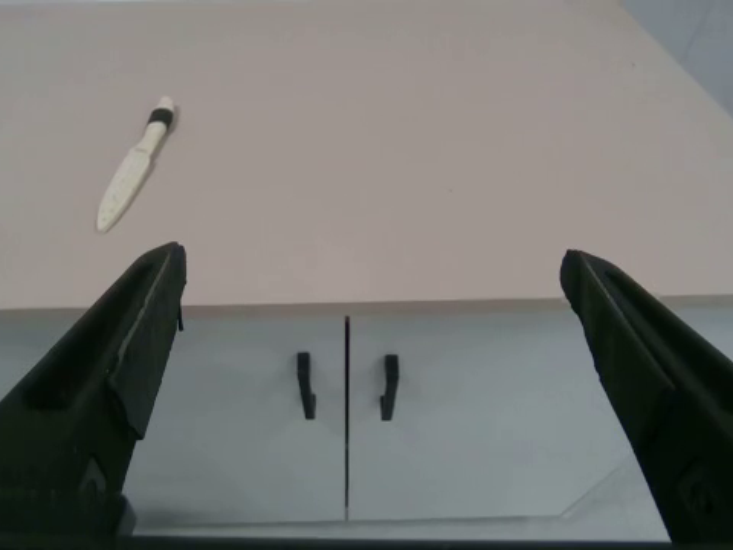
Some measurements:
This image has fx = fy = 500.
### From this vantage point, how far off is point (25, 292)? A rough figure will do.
0.36 metres.

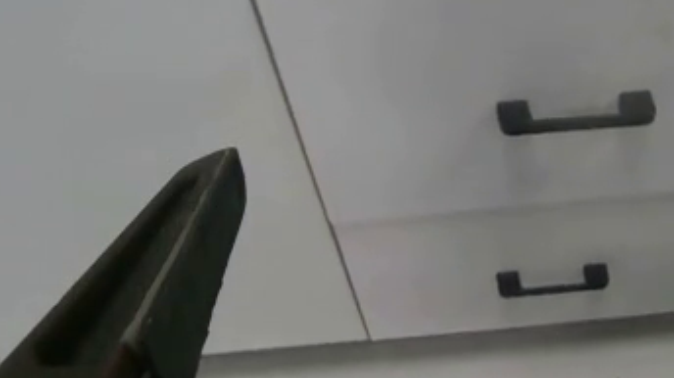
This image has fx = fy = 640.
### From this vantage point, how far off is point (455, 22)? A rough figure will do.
0.35 metres.

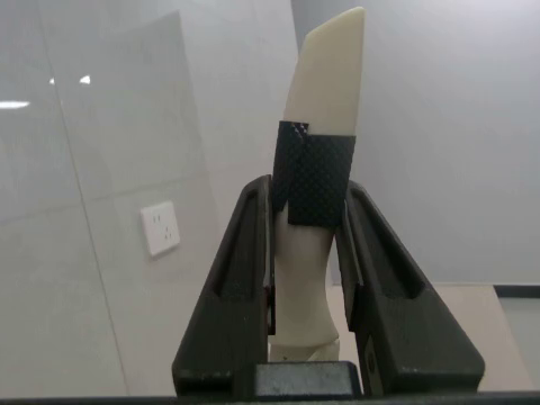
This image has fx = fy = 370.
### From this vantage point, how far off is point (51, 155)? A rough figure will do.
0.46 metres.

